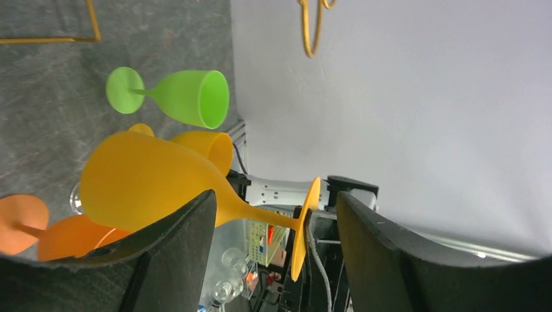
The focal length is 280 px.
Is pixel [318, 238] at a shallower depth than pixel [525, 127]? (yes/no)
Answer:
yes
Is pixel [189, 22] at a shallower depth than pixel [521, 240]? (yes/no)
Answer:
yes
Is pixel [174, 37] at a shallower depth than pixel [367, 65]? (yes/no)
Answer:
yes
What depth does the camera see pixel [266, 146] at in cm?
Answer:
about 92.6 cm
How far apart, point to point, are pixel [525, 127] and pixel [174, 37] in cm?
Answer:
about 81.3 cm
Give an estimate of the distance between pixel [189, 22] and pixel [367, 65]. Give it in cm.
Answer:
about 43.6 cm
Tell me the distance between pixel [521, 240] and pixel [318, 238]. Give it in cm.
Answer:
about 85.8 cm
